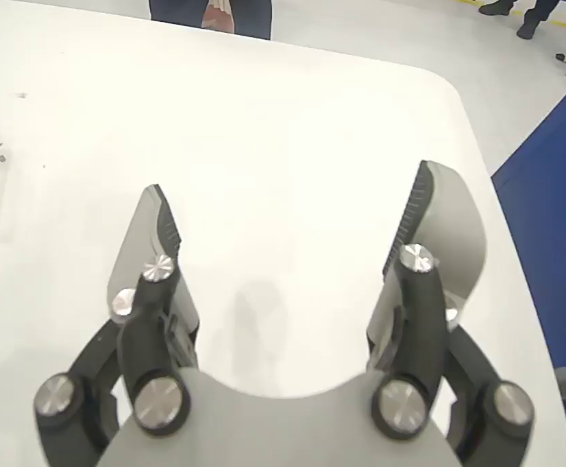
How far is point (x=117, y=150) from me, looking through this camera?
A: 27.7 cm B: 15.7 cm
A: 27.7 cm
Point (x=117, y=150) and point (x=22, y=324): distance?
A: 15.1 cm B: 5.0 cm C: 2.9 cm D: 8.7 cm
A: 15.1 cm
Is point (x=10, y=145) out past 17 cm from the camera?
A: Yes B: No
A: Yes
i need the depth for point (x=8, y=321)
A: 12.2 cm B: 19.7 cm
B: 19.7 cm
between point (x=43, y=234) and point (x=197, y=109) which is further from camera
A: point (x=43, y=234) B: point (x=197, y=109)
B: point (x=197, y=109)
